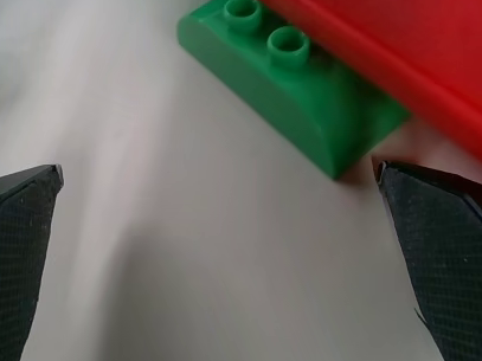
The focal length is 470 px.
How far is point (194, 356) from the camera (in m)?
0.096
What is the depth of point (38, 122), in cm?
13.0
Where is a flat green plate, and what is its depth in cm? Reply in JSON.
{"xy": [289, 82], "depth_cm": 10.2}
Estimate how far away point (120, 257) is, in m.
0.110
